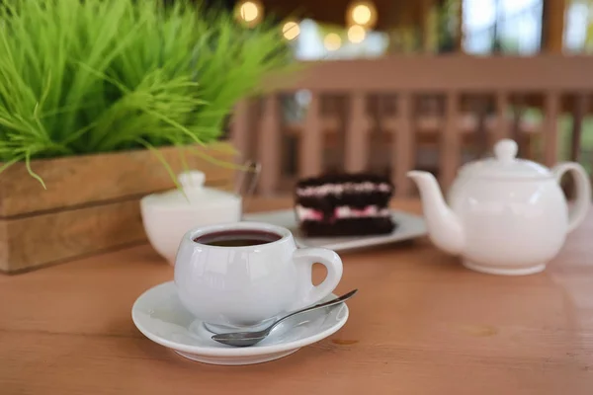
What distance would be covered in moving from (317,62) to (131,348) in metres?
0.83

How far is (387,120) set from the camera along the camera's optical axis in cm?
284

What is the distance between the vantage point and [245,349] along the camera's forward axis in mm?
453

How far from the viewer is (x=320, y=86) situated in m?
1.57

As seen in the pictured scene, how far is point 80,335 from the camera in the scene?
54 cm

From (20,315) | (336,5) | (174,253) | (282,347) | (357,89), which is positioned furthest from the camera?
(336,5)

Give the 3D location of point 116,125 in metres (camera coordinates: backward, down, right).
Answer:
(-0.82, -0.10, -0.24)

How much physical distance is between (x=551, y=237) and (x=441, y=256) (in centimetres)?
15

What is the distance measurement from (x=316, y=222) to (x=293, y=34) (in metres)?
0.32

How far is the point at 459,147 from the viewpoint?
160cm

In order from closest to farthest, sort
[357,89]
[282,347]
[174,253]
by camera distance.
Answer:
[282,347]
[174,253]
[357,89]

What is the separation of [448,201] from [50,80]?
0.52m

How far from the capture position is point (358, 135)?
1.57 metres

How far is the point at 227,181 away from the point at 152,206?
0.28m

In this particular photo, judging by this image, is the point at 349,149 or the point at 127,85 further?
the point at 349,149

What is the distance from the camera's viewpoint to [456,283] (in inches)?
27.9

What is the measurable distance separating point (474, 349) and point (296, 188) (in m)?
0.43

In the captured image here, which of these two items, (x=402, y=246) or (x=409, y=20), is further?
(x=409, y=20)

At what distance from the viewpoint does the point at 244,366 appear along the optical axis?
47 centimetres

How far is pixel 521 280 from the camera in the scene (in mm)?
719

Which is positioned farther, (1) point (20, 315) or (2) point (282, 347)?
(1) point (20, 315)

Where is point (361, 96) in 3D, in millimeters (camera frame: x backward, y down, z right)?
(-1566, -262, 168)

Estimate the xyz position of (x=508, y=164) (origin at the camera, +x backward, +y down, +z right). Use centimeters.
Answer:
(-76, -4, 27)
